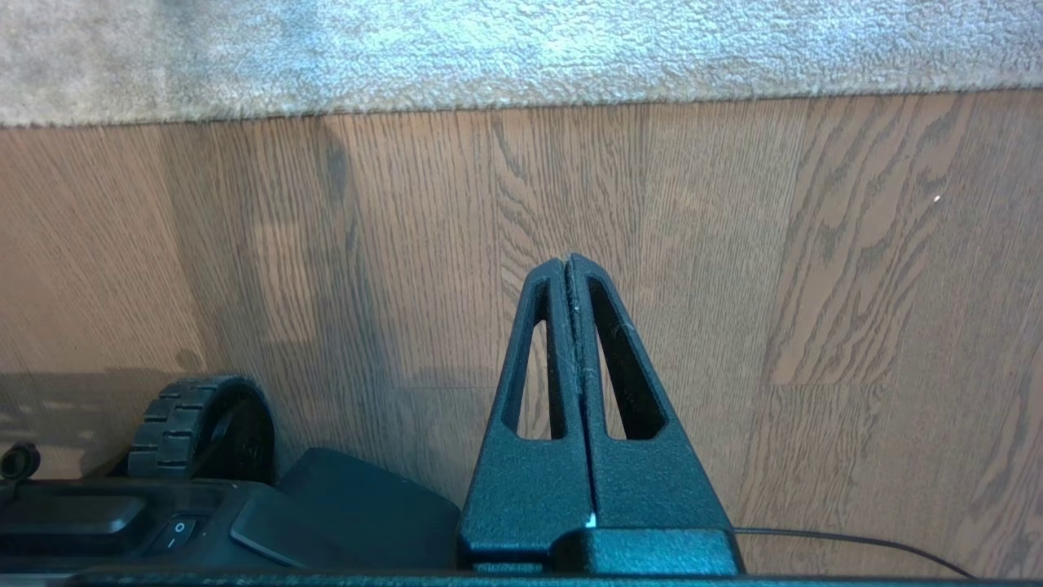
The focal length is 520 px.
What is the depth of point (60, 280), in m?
0.508
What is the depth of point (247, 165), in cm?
45.3
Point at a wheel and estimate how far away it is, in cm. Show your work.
Position in the image: (204, 437)
Edge pixels: (140, 424), (273, 430)
Apparent span = sqrt((273 - 140)^2 + (430 - 424)^2) = 133 px
True span ≈ 12.1 cm
Depth = focal length * true span / apparent span = 520 * 12.1 / 133 = 47.3 cm
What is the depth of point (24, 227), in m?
0.485
